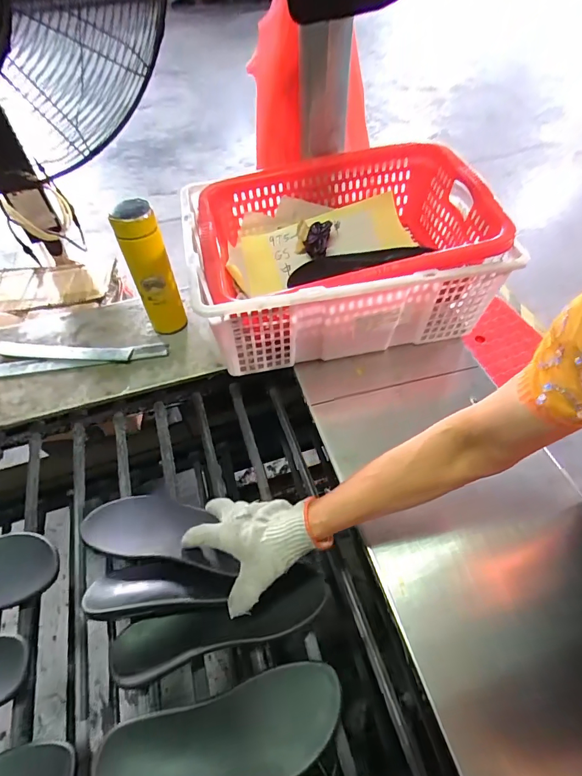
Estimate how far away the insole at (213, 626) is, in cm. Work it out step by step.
Endpoints: (109, 666), (326, 586)
Actual size ≈ 27.1 cm
Apparent size = sqrt((326 - 109)^2 + (666 - 586)^2) = 231 px
Focal length ≈ 410 px
Distance from the camera = focal length * actual size / apparent size = 410 * 27.1 / 231 = 48.1 cm
